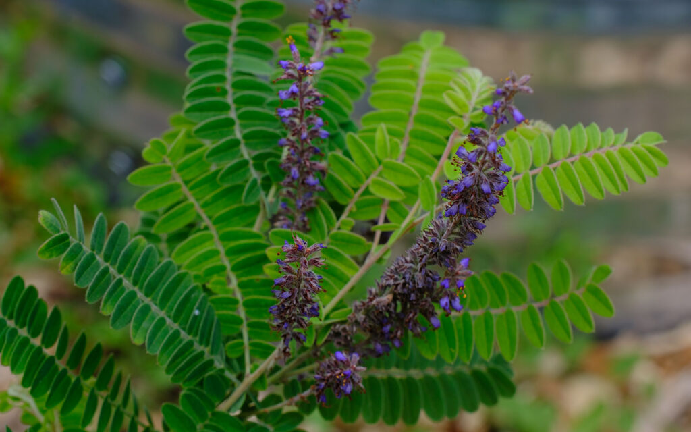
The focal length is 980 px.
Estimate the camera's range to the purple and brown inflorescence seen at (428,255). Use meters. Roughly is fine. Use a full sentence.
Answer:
From the viewpoint of this photo, the purple and brown inflorescence seen at (428,255) is 0.23 meters away.
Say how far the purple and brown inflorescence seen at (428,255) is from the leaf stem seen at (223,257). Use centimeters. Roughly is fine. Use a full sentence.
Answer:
The segment joining the purple and brown inflorescence seen at (428,255) and the leaf stem seen at (223,257) has a length of 6 centimeters.
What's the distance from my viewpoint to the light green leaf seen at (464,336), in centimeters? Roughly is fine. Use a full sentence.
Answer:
The distance between the lens and the light green leaf seen at (464,336) is 26 centimeters.
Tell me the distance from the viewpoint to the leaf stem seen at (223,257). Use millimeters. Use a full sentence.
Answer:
From where the picture was taken, the leaf stem seen at (223,257) is about 269 millimeters away.
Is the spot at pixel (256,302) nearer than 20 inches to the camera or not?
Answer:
Yes
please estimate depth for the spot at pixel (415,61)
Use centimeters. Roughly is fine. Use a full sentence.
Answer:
The depth of the spot at pixel (415,61) is 30 centimeters.
